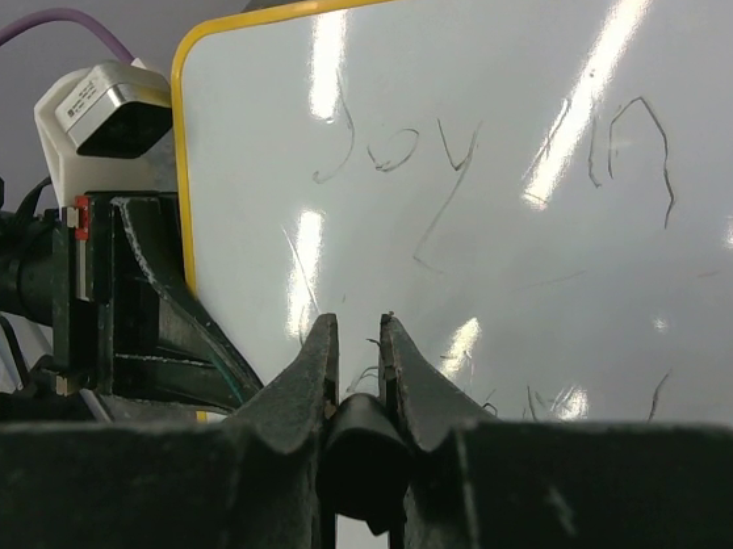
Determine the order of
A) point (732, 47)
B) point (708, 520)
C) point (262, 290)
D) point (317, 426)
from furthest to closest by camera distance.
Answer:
point (262, 290)
point (732, 47)
point (317, 426)
point (708, 520)

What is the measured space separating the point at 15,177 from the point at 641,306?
66.7 centimetres

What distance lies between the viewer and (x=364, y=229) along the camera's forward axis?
0.691 feet

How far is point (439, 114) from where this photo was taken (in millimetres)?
190

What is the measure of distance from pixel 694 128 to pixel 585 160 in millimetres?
33

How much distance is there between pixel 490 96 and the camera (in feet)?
0.594

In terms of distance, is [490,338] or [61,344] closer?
[490,338]

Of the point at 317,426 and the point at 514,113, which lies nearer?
the point at 317,426

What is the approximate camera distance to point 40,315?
265 mm

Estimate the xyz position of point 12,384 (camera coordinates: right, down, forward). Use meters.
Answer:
(-0.350, 0.109, 0.507)

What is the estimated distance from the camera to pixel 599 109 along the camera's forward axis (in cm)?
16.7

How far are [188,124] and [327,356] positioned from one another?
17.1 cm

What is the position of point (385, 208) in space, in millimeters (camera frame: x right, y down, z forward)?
(8, -27, 205)

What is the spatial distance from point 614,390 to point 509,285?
51mm

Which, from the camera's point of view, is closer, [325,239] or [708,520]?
[708,520]

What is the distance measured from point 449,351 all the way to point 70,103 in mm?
199

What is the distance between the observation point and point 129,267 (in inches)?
9.74

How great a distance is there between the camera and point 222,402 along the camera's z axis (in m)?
0.252

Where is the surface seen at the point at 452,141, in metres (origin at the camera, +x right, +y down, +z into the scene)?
(0.032, -0.049, 0.189)

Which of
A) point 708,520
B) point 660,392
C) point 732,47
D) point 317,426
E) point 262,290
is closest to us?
point 708,520

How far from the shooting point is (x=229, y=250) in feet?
0.794

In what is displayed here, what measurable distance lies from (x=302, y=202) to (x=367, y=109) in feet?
0.158

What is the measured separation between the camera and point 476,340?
0.199m
